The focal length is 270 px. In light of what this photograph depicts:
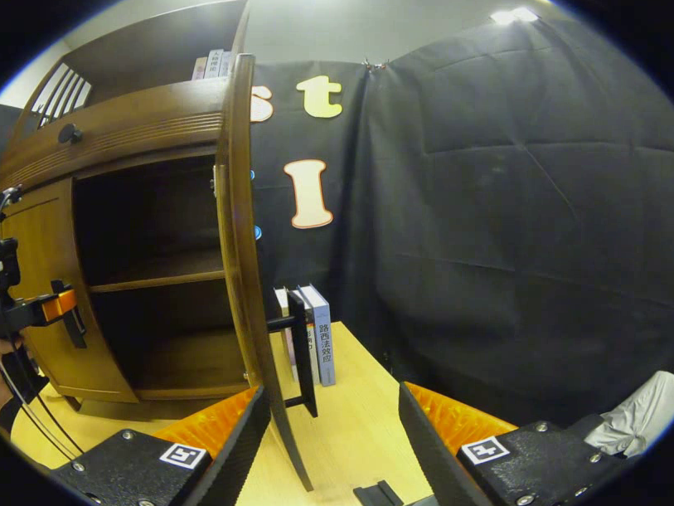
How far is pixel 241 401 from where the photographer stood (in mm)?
113

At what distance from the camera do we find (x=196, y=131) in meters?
0.329

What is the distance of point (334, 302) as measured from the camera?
1027 millimetres

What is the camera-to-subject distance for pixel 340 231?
103.1 cm

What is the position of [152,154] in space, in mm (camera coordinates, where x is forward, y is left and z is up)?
(316, 286, 183)

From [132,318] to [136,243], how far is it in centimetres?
25.6

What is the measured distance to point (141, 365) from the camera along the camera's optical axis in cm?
44.6

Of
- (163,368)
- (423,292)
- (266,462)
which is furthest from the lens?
(423,292)

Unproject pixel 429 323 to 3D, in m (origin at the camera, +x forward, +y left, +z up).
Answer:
(0.824, -0.312, -0.263)

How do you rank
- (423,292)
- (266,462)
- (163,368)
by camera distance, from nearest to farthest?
(266,462) < (163,368) < (423,292)

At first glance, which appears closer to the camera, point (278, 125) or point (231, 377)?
point (231, 377)

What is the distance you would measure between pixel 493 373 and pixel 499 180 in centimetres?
63.0

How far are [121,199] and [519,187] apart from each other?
1065mm

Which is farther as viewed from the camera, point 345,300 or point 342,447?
point 345,300

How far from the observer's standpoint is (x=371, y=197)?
1.042 metres

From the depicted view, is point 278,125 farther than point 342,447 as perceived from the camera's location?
Yes

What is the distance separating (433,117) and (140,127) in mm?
873

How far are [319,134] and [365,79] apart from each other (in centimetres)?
49.7

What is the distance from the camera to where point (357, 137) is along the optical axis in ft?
3.510

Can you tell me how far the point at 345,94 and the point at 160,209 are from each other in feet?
3.175

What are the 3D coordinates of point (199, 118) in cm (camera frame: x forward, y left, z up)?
(32.7, 21.4, 24.7)

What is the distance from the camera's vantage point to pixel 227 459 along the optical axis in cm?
6.1

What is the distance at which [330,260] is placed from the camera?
1011 mm
